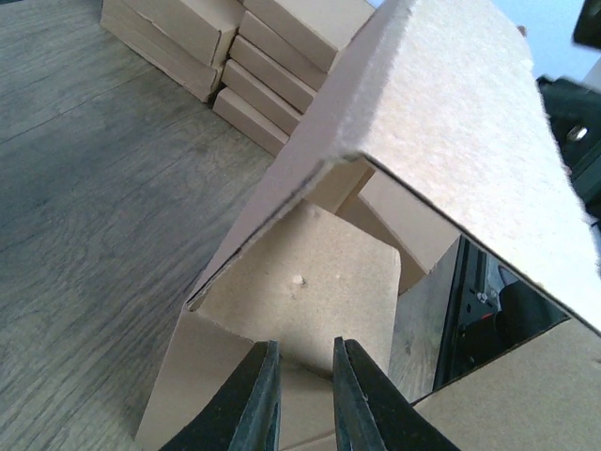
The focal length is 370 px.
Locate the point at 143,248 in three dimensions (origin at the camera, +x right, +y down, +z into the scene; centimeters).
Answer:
(-16.2, 2.0, 36.8)

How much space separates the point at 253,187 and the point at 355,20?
0.889 feet

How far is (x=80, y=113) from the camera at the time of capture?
41.9 cm

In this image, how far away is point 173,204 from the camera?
0.411 meters

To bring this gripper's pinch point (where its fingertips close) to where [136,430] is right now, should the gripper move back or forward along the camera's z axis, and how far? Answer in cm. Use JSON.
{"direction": "forward", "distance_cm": 19.0}

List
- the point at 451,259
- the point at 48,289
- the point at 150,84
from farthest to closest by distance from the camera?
the point at 451,259, the point at 150,84, the point at 48,289

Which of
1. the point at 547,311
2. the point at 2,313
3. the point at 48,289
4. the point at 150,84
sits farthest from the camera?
the point at 150,84

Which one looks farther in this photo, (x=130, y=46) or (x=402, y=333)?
(x=130, y=46)

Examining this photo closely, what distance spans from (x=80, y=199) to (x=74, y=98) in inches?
5.74

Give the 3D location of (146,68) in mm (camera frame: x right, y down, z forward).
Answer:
(-220, -223, 507)

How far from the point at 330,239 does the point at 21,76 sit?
0.460m

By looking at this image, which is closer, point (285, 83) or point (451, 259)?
point (285, 83)

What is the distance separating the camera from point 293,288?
0.120 meters

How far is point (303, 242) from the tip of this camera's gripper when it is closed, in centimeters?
4.8

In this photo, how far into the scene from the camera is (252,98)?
504 mm

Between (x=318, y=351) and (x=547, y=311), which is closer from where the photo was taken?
(x=318, y=351)

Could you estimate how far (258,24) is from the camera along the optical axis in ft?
1.484

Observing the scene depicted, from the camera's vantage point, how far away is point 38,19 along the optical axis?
466mm

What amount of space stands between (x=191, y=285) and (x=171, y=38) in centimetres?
33.3

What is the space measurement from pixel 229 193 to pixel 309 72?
0.595 feet

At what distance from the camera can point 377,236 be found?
0.472 metres

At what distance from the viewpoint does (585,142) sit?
0.176 metres

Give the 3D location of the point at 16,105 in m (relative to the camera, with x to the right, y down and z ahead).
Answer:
(-0.307, -0.131, 0.387)

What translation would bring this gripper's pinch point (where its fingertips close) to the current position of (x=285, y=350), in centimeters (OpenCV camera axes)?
(-0.6, 0.1, 1.3)

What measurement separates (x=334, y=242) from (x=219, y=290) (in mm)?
48

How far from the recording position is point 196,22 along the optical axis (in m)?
0.455

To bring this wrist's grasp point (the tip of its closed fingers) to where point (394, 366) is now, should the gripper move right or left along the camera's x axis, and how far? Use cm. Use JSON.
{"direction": "right", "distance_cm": 10.6}
